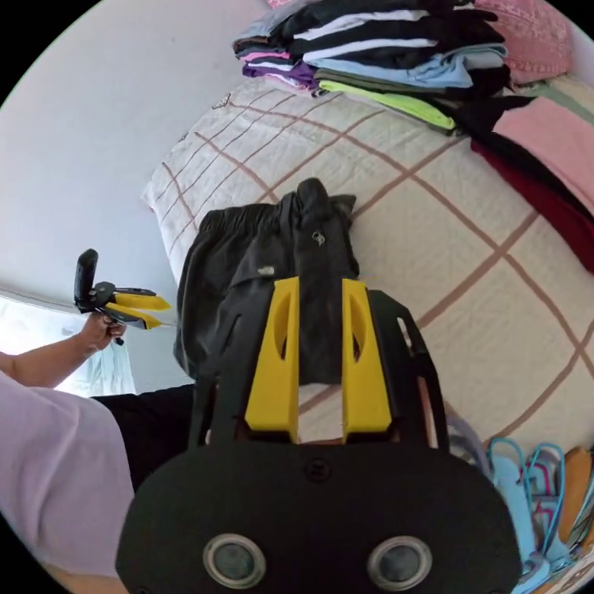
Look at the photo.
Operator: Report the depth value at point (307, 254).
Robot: I'd say 28.7 cm.
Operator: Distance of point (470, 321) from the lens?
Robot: I'd estimate 22.6 cm.
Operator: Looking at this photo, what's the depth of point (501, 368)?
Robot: Approximately 18.8 cm.
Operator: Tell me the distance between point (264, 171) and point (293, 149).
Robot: Around 9.2 cm.
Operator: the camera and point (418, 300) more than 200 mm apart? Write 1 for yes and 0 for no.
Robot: 1
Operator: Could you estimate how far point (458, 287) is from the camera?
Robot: Roughly 24.4 cm from the viewpoint.
